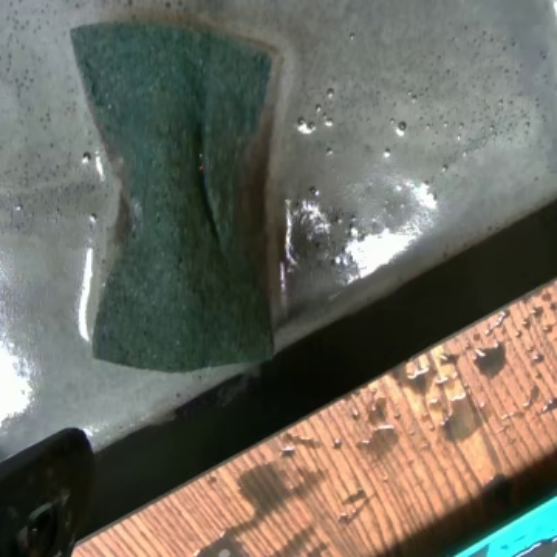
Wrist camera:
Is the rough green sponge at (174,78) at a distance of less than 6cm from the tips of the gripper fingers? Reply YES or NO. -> NO
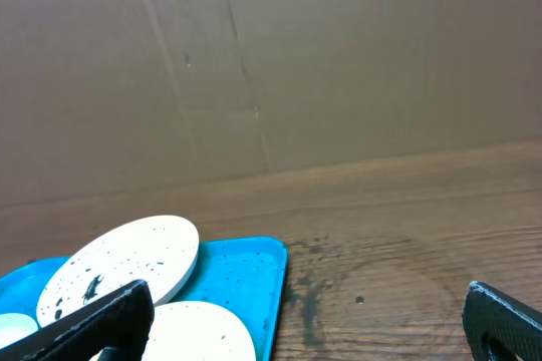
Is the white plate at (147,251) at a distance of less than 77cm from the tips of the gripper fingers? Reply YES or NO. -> YES
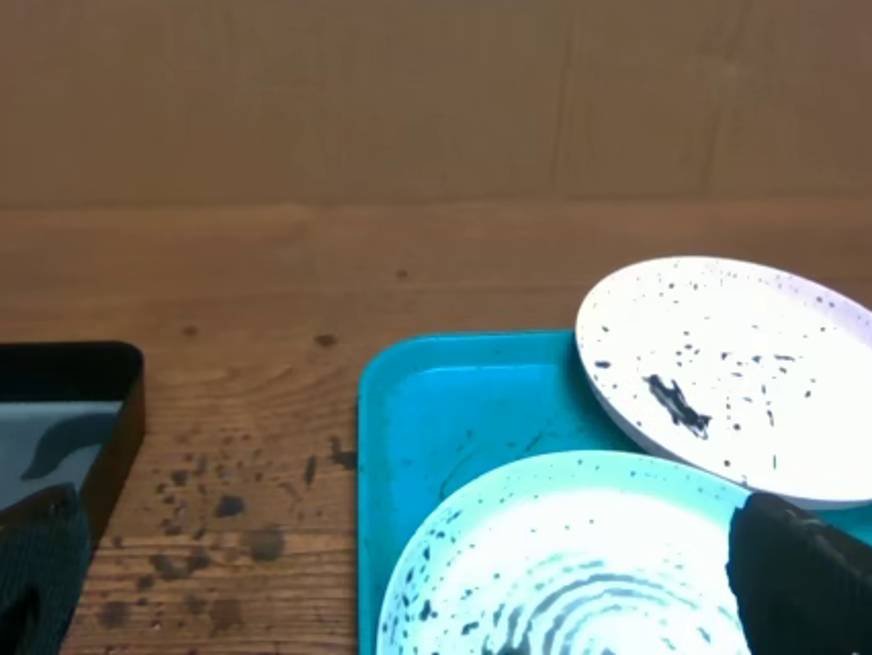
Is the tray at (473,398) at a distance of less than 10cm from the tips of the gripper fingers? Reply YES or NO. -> NO
